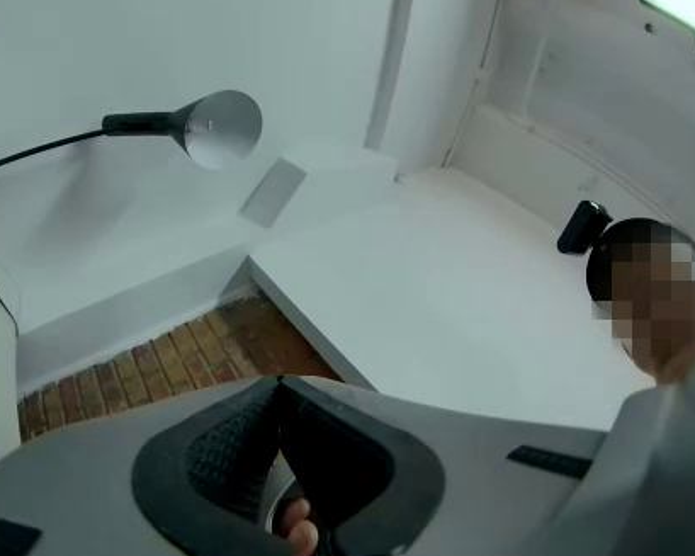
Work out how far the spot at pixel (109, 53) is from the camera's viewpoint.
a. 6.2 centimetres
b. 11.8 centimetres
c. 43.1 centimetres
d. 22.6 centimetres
d. 22.6 centimetres
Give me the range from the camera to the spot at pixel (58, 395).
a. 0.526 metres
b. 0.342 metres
b. 0.342 metres
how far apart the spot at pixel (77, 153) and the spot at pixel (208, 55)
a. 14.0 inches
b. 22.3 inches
a. 14.0 inches
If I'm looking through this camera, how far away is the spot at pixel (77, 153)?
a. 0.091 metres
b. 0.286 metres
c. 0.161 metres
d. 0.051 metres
b. 0.286 metres
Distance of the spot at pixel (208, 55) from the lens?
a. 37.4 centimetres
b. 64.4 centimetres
a. 37.4 centimetres
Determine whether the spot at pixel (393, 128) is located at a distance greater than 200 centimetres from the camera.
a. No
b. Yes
a. No
